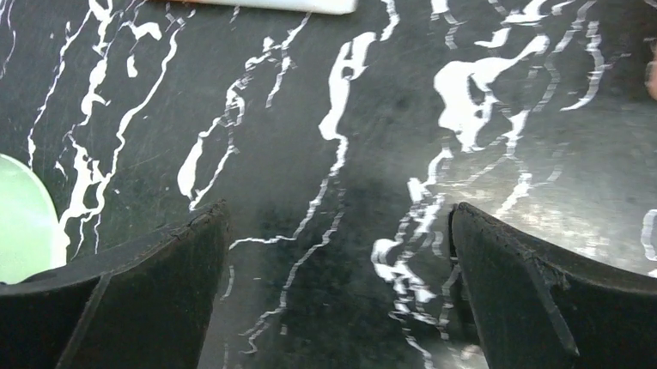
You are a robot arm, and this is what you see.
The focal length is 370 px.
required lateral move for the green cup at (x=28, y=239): left
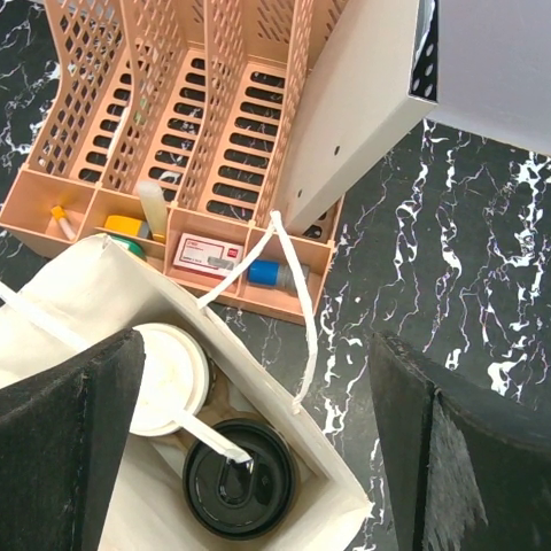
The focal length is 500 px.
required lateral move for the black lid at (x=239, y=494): left
